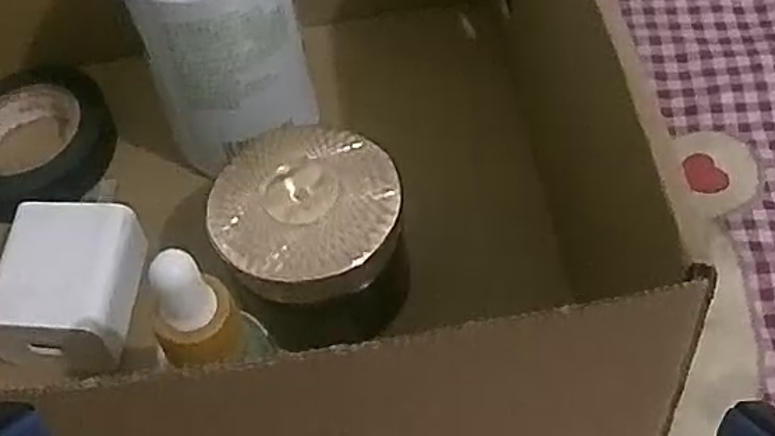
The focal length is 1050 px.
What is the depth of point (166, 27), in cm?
29.1
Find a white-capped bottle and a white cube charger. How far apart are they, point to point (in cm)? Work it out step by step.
White-capped bottle: at (208, 2), depth ≈ 28.3 cm
White cube charger: at (64, 283), depth ≈ 29.4 cm
Difference in the image plane ≈ 9.1 cm
Depth difference = 29.4 - 28.3 = 1.1 cm
Distance = √(difference in the image plane² + depth difference²) = √(9.1² + 1.1²) = 9.2 cm
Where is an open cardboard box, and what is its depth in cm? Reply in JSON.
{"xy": [619, 106], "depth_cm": 22.1}
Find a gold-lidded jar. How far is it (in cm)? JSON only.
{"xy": [308, 224], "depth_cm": 28.0}
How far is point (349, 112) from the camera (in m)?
0.36
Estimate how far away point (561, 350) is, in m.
0.19
